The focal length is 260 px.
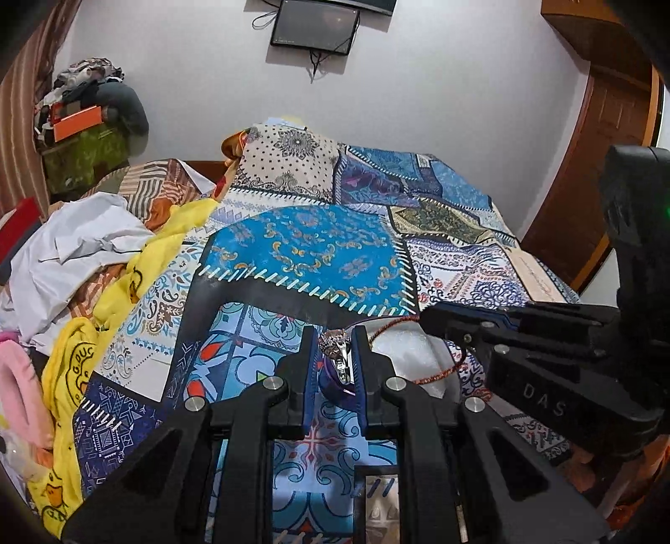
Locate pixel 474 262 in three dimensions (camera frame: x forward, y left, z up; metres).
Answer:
(0.324, -0.194, 0.011)

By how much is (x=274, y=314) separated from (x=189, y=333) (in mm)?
77

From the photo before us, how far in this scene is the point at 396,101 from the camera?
1.20 m

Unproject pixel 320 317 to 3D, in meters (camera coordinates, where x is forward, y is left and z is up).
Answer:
(0.215, 0.013, -0.041)

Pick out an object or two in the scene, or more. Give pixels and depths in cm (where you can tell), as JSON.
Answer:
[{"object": "wooden door", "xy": [607, 126]}, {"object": "white-lined jewelry box", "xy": [402, 352], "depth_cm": 18.5}, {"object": "blue patchwork bedspread", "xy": [310, 251], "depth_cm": 27.1}]

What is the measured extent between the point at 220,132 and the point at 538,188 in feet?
8.03

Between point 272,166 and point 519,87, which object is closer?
point 272,166

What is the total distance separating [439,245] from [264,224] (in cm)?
24.1

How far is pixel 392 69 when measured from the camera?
1.06 m

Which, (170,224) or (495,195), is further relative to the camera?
(495,195)

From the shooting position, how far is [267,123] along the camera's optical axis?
1.936ft

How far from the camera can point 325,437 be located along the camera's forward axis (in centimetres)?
14.0

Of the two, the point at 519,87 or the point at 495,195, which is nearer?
the point at 519,87

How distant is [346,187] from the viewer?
586mm

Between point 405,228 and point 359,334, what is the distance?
1.139 feet

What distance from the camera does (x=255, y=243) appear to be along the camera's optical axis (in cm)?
24.7

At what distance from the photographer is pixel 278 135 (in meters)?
0.53

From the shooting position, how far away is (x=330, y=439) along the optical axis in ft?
0.46
